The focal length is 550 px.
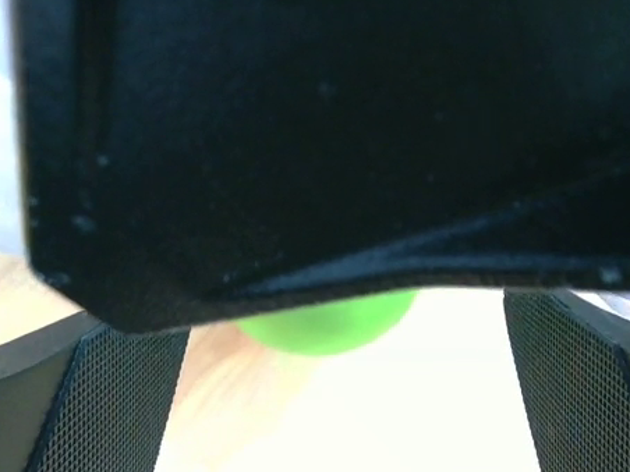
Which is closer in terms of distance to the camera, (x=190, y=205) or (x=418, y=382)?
(x=190, y=205)

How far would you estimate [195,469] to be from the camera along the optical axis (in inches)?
9.43

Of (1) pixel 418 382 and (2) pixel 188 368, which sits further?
(1) pixel 418 382

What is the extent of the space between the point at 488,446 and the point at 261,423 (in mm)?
115

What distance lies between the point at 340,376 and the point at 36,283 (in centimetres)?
14.2

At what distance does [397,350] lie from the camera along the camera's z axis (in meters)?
0.273

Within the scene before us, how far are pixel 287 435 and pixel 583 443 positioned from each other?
0.587ft

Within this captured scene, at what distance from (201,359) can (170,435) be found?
3.3cm

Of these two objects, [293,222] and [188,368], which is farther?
[188,368]

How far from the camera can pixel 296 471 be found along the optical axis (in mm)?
249

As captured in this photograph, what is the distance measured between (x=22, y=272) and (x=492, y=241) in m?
0.250

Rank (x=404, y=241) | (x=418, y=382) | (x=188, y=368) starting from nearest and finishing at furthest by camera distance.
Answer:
(x=404, y=241), (x=188, y=368), (x=418, y=382)

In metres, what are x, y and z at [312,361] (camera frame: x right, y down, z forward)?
(-0.001, 0.059, 0.263)

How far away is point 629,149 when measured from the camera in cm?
3.0

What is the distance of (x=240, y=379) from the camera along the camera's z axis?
253 millimetres

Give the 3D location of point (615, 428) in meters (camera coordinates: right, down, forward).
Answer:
(0.046, 0.030, 0.082)

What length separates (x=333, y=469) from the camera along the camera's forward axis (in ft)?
0.828

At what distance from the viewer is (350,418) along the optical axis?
260mm

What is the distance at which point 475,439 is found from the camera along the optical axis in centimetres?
27.2

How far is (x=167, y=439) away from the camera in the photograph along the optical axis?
0.787 ft

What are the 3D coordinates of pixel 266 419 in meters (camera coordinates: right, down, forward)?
(-0.021, 0.082, 0.251)

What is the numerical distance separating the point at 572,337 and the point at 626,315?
25.4cm

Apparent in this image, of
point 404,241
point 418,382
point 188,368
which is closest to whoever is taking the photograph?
point 404,241
